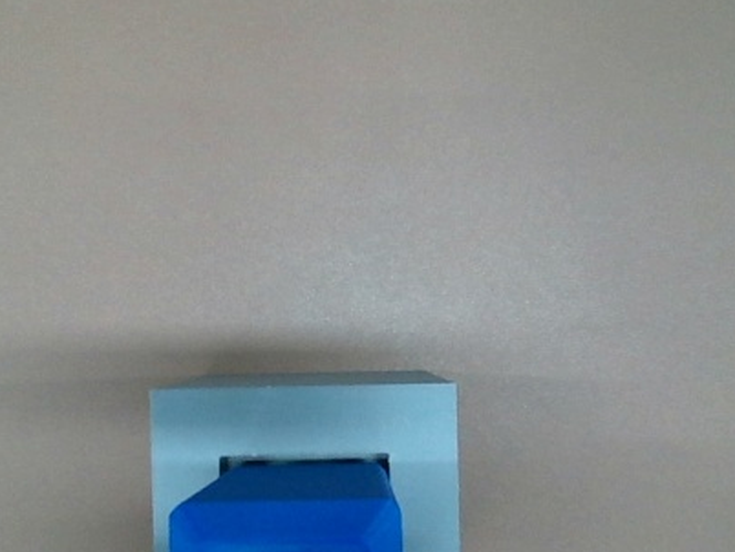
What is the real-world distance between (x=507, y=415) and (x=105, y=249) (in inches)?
6.92

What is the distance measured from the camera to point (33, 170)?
0.284m

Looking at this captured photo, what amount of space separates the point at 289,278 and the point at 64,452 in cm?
11.5

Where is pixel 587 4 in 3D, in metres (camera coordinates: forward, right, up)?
(0.299, 0.090, 0.110)

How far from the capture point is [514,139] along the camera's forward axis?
0.961ft

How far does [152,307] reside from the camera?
0.281m

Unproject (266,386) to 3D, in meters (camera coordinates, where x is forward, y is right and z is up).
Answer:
(0.196, -0.029, -0.031)

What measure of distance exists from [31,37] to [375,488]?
0.797ft

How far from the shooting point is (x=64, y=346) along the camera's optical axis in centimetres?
27.8

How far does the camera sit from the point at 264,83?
29.1 centimetres

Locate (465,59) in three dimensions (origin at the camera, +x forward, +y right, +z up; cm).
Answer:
(29.5, 3.9, 8.7)

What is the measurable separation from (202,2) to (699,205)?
21.9 centimetres

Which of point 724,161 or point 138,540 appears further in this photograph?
point 724,161

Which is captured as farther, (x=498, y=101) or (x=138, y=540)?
(x=498, y=101)

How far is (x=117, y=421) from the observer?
0.276m

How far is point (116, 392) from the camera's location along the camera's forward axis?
27.7 cm

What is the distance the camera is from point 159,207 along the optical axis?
11.21 inches

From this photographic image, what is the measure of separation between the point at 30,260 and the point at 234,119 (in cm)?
10.1

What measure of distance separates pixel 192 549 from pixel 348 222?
177mm

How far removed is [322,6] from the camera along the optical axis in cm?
29.4
